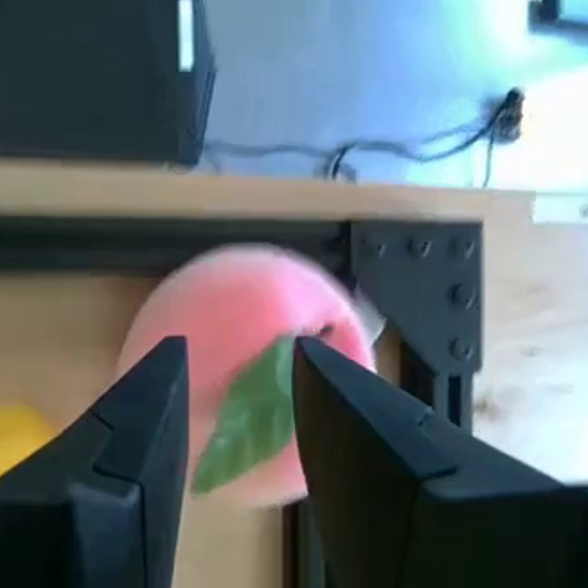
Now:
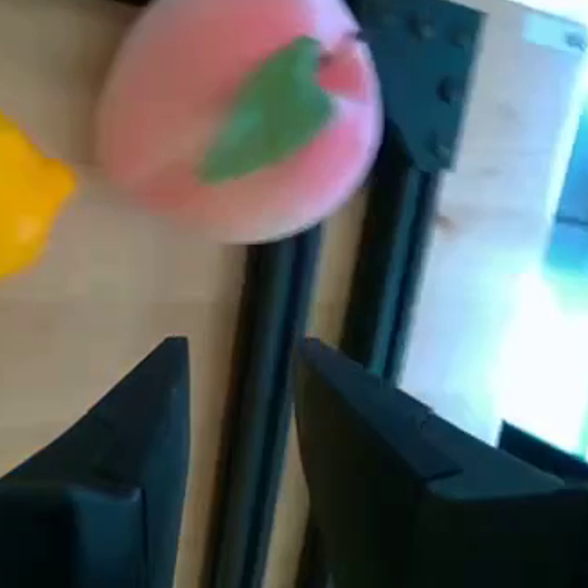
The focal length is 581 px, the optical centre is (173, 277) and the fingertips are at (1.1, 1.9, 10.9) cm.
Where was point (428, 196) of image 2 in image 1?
[462, 398]
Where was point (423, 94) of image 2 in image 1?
[433, 304]
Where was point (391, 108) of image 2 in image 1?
[402, 330]
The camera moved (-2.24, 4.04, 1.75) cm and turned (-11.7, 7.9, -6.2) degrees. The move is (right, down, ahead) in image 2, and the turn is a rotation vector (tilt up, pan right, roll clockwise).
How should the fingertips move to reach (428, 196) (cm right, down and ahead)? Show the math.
Match in image 1: (462, 398)
Lens distortion: small
With the camera's turn undone = (462, 398) rotated by (11.7, -7.9, 6.2) degrees = (355, 298)
Parallax in y = 298 - 196 = 102 px
Pixels from centre = 298 - 277 = 21 px
Depth = (focal length · move down - pixels from centre · move ahead) / parallax = (581 · 4.04 - 21 · 1.75) / 102 = (2347.24 - 36.75) / 102 = 2310.49 / 102 = 22.7 cm
Right of the camera = (x - centre x) · depth / focal length = (428 - 173) · 22.7 / 581 = 10.0 cm
Down from the camera = (y - centre y) · depth / focal length = (196 - 277) · 22.7 / 581 = -3.2 cm
From the fingertips = (right, down, depth) - fingertips = (10.0, -3.2, 22.7) - (1.1, 1.9, 10.9) = (8.9, -5.1, 11.8) cm
Would the fingertips close on that exact spot? no
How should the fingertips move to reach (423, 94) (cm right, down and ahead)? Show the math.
Match in image 1: (433, 304)
Lens distortion: small
With the camera's turn undone = (433, 304) rotated by (11.7, -7.9, 6.2) degrees = (345, 209)
Parallax in y = 209 - 94 = 115 px
Pixels from centre = 209 - 277 = -68 px
Depth = (focal length · move down - pixels from centre · move ahead) / parallax = (581 · 4.04 - (-68) · 1.75) / 115 = (2347.24 - (-119)) / 115 = 2466.24 / 115 = 21.4 cm
Right of the camera ≈ 9.4 cm
Down from the camera ≈ -6.8 cm
From the fingertips = (right, down, depth) - fingertips = (9.4, -6.8, 21.4) - (1.1, 1.9, 10.9) = (8.3, -8.7, 10.5) cm
Would the fingertips close on that exact spot? no
